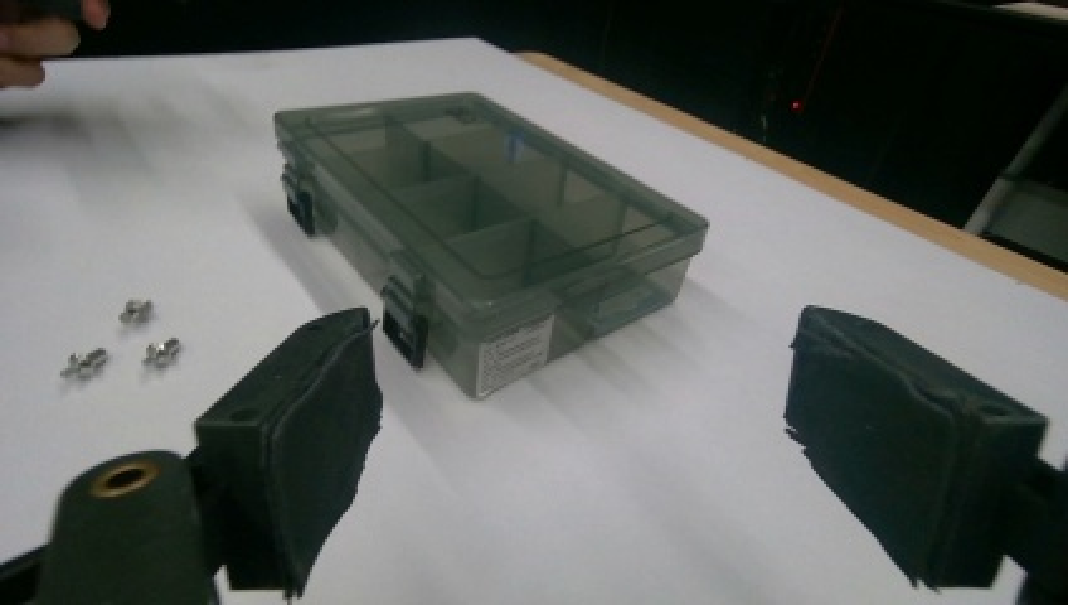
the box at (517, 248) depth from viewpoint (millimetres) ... 237
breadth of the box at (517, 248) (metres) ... 0.20
